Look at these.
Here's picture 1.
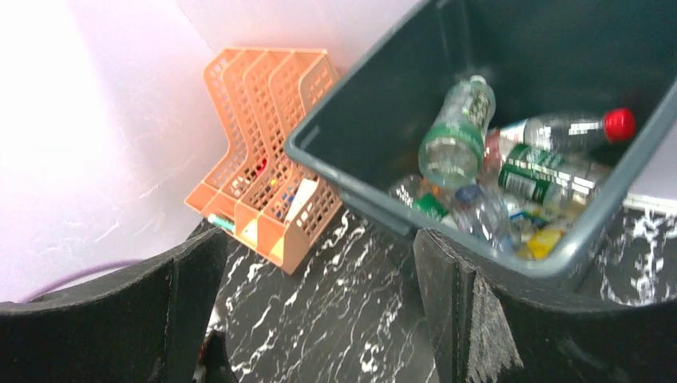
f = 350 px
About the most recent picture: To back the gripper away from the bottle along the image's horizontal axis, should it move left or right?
Left.

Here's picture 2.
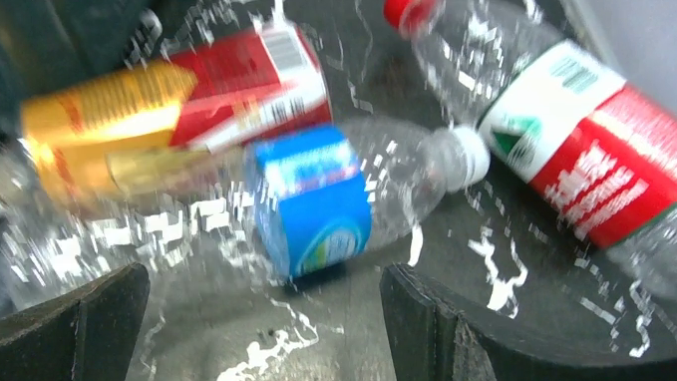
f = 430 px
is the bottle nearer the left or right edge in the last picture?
Right.

